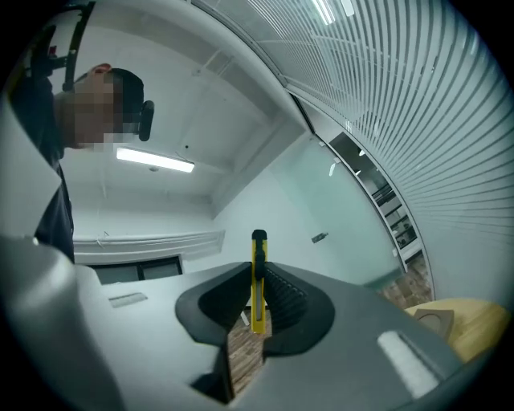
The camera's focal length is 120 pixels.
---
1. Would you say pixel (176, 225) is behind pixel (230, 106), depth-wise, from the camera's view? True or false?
True.
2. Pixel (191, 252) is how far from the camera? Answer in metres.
2.59
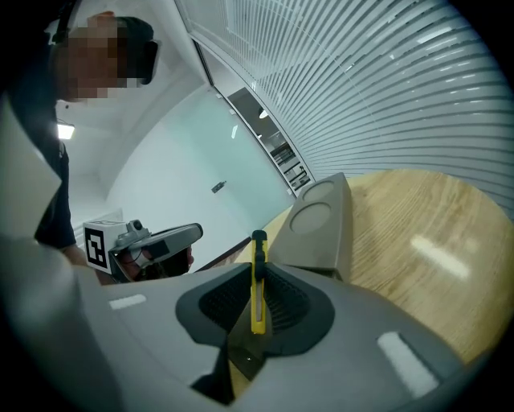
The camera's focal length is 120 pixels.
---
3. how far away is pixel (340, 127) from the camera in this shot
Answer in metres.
0.38
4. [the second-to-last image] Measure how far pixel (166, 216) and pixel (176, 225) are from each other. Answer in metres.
0.30
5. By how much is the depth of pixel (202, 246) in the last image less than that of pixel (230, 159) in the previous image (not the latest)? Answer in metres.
0.99
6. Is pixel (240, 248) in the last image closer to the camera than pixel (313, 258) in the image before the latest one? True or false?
False.
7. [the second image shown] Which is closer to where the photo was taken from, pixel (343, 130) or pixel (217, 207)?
pixel (343, 130)
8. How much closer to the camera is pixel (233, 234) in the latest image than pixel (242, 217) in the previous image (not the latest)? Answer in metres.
0.67
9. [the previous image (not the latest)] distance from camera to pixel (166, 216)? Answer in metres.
2.44
